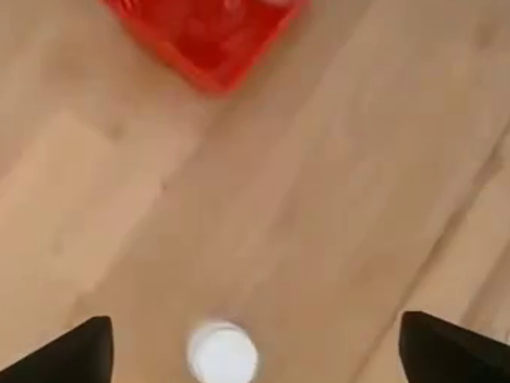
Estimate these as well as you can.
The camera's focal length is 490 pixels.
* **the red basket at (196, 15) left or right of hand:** left
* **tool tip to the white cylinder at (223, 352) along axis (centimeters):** 14.0
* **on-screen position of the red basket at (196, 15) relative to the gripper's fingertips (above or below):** above
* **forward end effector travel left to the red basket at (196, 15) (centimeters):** 29.4
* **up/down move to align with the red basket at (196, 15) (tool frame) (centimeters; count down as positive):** -9.2
